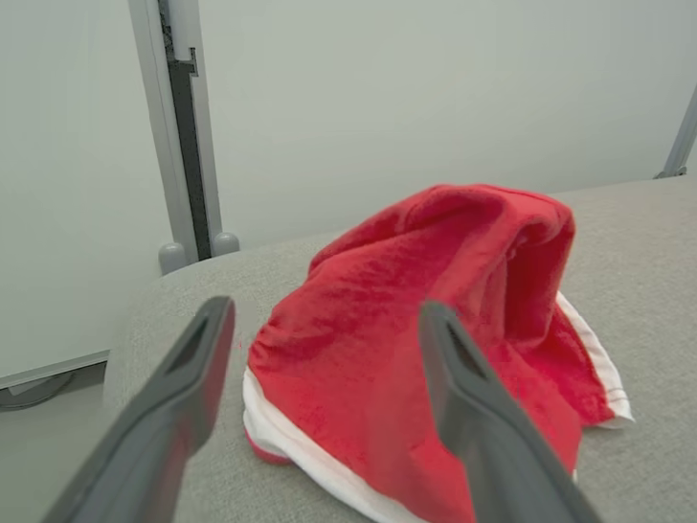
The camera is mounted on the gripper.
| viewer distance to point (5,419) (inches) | 27 |
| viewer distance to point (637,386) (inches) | 11 |
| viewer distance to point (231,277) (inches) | 16 |
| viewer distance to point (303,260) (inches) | 17 |
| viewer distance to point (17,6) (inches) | 19 |
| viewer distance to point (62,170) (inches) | 23 |
